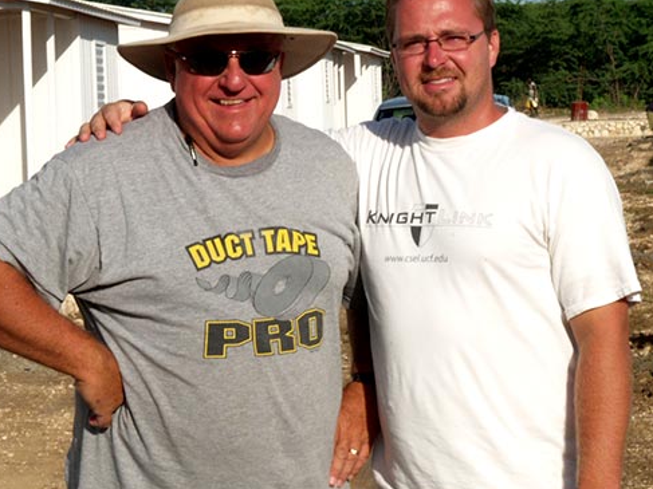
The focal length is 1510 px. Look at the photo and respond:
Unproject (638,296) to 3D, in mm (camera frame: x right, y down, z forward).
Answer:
(658, 110, 3191)

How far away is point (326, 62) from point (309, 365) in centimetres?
3281

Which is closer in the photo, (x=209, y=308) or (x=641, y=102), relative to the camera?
(x=209, y=308)

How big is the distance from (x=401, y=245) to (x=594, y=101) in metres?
55.9

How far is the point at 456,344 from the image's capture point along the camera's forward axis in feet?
10.3

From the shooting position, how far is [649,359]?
34.7 feet

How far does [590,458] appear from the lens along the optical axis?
9.99 feet

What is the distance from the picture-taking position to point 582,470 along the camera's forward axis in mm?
3062

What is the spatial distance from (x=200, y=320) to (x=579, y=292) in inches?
30.1

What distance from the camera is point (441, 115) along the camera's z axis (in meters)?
3.20

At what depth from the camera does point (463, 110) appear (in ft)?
10.5

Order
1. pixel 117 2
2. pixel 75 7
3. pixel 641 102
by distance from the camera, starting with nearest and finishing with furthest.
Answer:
pixel 75 7 < pixel 641 102 < pixel 117 2

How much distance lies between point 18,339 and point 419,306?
826 millimetres

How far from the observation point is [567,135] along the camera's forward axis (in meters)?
3.20

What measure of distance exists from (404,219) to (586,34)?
56899 millimetres

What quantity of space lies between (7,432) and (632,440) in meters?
3.59

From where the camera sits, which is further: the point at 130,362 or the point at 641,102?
the point at 641,102

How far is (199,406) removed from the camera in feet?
9.85

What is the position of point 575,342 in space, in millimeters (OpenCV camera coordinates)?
(516, 202, 3131)

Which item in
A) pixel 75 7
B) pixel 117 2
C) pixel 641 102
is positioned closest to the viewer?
pixel 75 7

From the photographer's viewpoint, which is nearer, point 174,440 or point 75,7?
point 174,440

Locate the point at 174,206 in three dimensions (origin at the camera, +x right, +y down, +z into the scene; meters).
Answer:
(-0.30, -0.08, 3.04)

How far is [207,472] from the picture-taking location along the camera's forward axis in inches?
119
